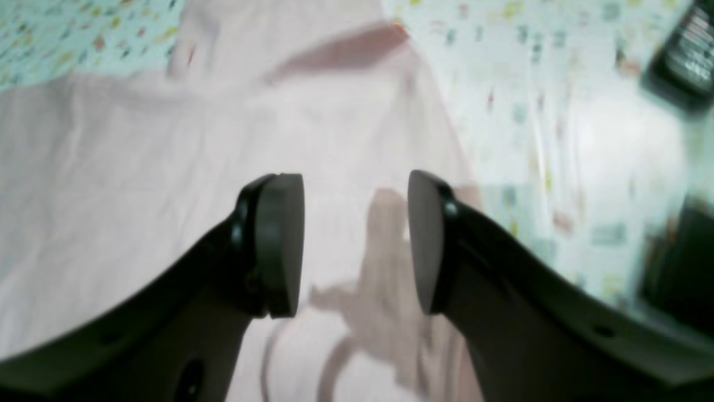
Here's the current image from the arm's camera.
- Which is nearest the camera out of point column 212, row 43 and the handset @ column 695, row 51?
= handset @ column 695, row 51
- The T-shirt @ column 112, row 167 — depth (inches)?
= 10.8
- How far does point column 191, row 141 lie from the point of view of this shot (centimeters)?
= 27.3
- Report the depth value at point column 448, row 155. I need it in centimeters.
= 24.2
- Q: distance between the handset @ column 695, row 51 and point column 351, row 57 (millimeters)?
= 235
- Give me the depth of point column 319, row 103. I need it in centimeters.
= 27.1
